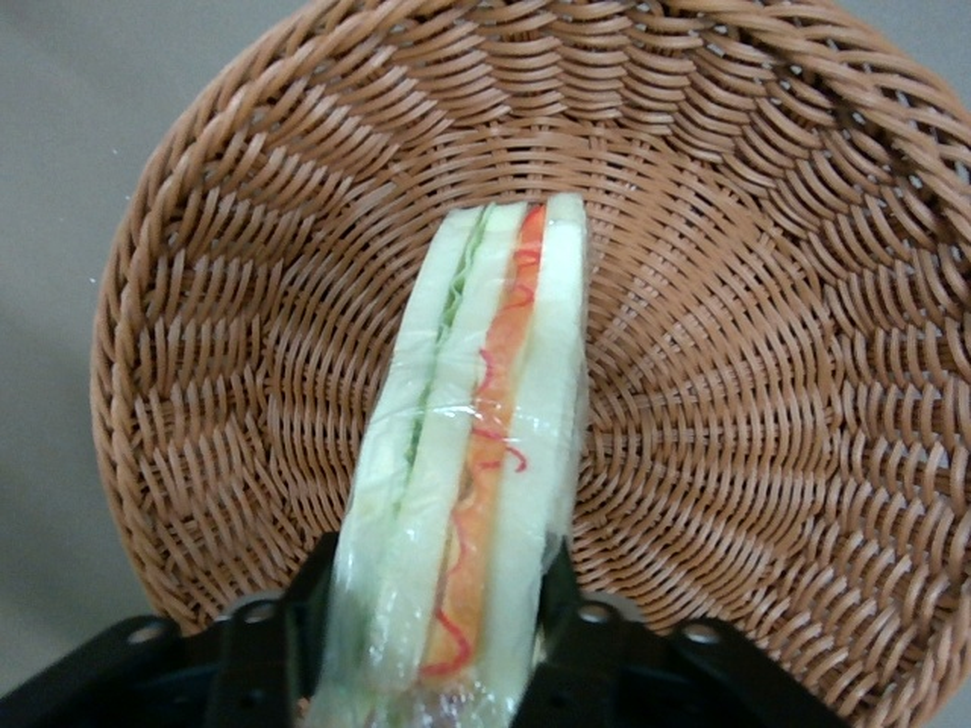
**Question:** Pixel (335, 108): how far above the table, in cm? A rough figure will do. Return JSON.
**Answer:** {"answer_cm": 4}

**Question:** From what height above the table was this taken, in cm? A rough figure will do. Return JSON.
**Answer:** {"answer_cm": 22}

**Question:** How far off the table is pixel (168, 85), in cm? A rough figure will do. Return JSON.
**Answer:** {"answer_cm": 0}

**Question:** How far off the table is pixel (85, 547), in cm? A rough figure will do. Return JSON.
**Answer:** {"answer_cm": 0}

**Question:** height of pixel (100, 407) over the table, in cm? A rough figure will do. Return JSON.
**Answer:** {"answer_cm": 5}

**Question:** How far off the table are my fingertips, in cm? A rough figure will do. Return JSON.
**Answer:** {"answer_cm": 8}

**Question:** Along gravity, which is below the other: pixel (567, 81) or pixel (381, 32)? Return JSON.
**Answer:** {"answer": "pixel (567, 81)"}

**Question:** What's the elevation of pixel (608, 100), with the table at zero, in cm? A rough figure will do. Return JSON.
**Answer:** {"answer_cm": 2}

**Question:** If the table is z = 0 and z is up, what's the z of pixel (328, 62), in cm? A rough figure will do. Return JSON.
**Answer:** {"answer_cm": 5}

